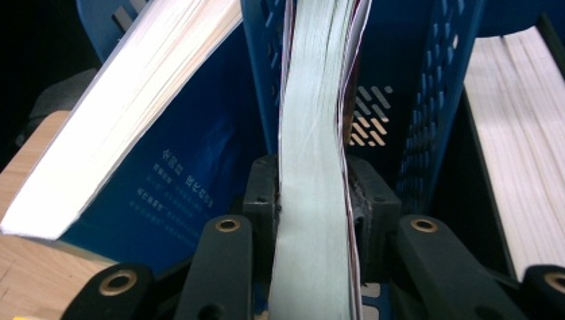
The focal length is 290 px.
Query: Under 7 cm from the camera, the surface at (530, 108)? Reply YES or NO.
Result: NO.
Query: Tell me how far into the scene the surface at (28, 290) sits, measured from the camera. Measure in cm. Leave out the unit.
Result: 36.2
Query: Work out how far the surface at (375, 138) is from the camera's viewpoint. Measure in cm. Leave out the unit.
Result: 29.5
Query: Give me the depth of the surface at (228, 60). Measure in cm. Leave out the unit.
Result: 14.3
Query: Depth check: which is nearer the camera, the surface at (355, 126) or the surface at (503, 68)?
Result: surface at (503, 68)
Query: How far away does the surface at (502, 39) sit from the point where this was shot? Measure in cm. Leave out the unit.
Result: 14.7
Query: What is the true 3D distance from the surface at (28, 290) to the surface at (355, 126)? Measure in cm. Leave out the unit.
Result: 43.9
